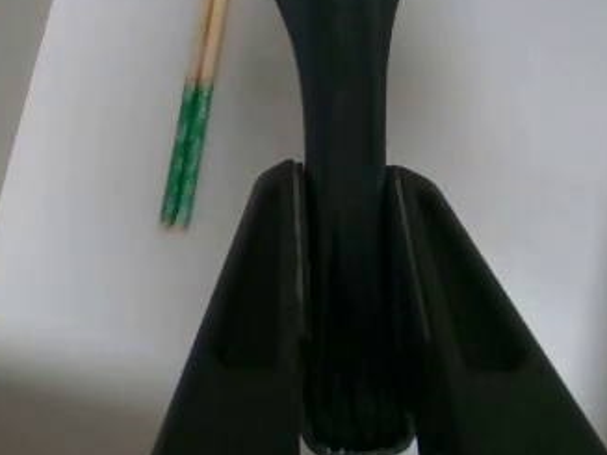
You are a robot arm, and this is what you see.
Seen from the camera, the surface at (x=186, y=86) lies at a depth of 11.9 in.
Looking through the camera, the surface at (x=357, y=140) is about 5.0 in away.
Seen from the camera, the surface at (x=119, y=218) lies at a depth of 12.0 in.
